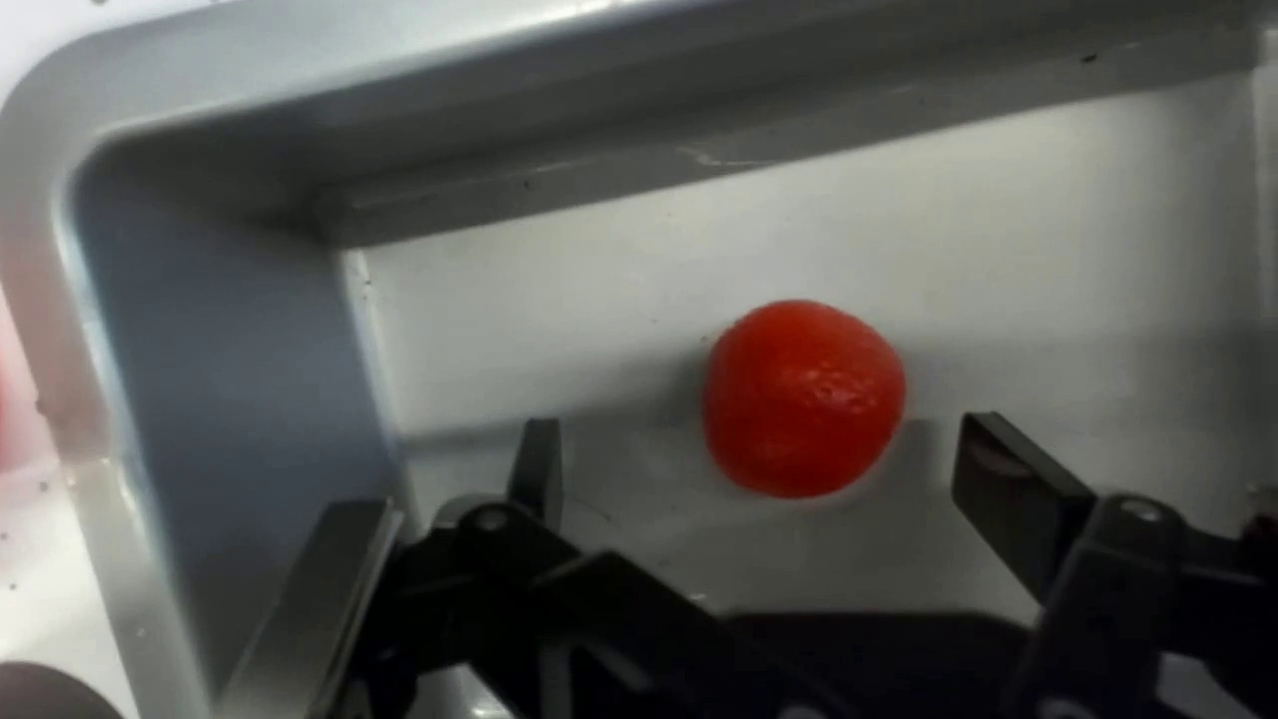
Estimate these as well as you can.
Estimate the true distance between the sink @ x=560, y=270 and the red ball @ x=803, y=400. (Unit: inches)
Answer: 2.6
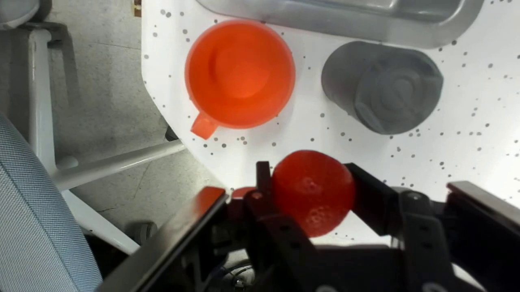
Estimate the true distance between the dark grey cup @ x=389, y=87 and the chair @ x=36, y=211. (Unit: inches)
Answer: 15.8
